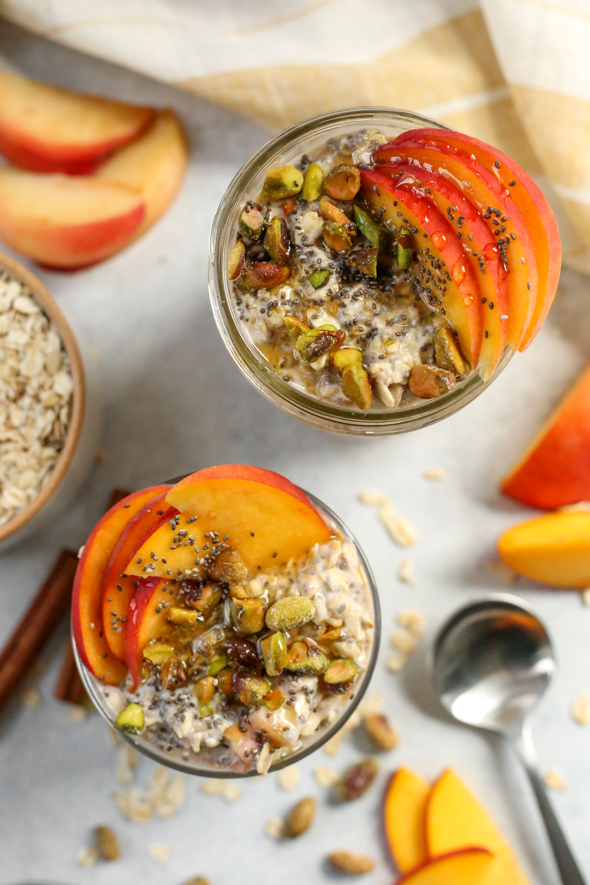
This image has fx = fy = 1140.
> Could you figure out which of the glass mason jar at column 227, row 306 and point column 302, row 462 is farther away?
Point column 302, row 462
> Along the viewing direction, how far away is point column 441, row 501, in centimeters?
37.7 cm
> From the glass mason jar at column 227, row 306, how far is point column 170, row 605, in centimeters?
8.2 cm
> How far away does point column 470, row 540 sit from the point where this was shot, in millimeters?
377 mm
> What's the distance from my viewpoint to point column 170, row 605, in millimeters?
307 mm
